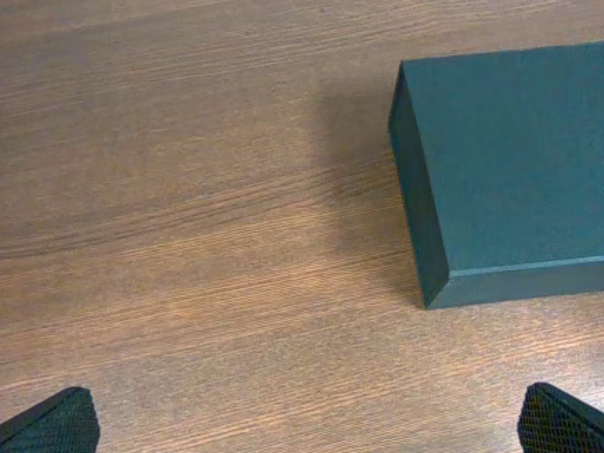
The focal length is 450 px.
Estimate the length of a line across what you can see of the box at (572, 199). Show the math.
Actual size ≈ 19.1 cm
Endpoints: (556, 48), (582, 291)
Size in pixels = √((582 − 556)² + (291 − 48)²) = 244 px
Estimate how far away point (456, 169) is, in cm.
31.4
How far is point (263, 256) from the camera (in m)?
0.382
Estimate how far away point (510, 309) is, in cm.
36.2
